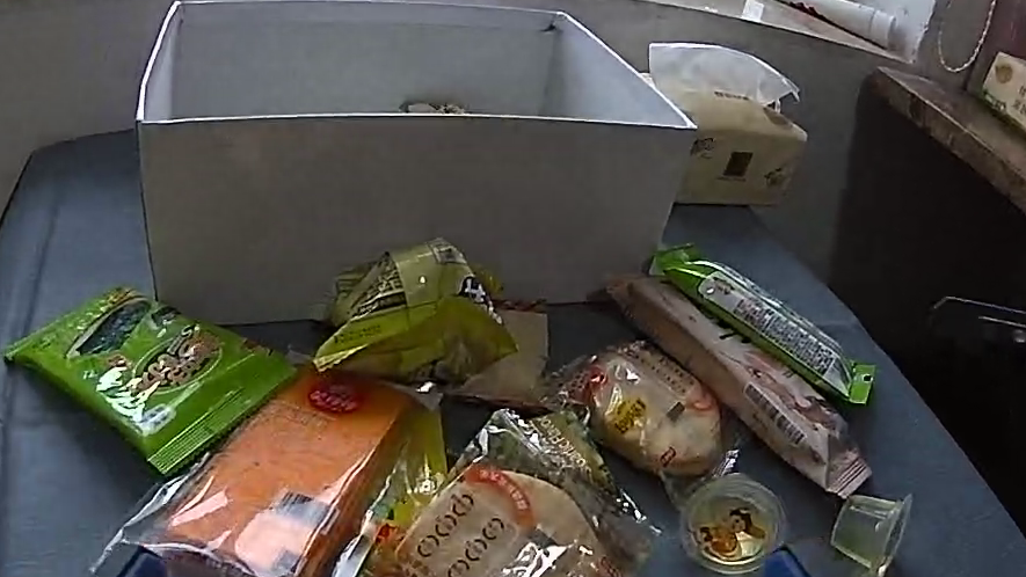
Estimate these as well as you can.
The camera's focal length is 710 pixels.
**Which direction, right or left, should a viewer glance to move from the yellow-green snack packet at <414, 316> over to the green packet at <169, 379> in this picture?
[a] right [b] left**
[b] left

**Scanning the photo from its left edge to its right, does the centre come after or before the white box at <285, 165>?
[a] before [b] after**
[b] after

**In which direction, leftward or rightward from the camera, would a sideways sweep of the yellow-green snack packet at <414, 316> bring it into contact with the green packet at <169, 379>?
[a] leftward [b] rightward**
[a] leftward

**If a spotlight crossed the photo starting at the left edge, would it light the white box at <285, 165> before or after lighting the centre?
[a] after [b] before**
[b] before

